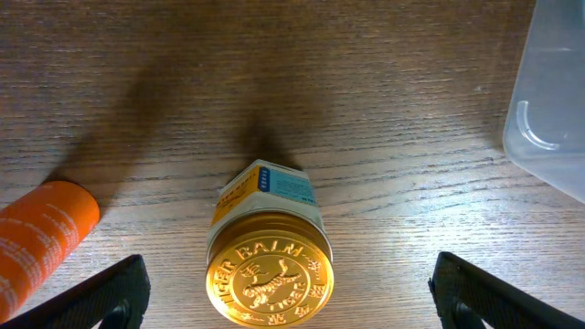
### How should I move — left/right, up/down — so the gripper aims at the orange plastic tube at (x=51, y=217)? In centimetres, please. Positive means right and down.
(-8.8, -0.7)

### What lateral offset do the fingertips have to make up to be aligned with the container at (x=269, y=281)? In centimetres, please. Use signs: + is right.
-0.6

